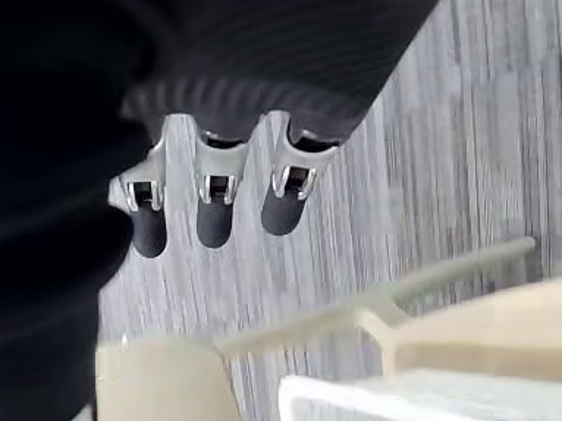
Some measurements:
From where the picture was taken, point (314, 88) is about 8.4cm away.
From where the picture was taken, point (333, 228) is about 115.6cm away.
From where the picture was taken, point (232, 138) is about 11.4cm away.
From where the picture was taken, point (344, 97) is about 9.0cm away.
